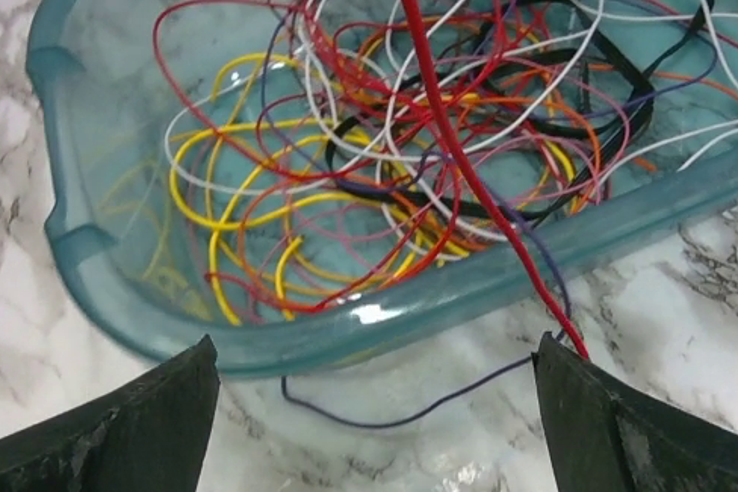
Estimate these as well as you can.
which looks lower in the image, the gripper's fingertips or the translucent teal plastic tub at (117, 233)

the gripper's fingertips

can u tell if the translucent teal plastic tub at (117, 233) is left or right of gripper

left

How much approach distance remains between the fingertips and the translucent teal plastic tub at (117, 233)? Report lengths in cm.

approximately 6.6 centimeters

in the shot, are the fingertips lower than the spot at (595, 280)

yes

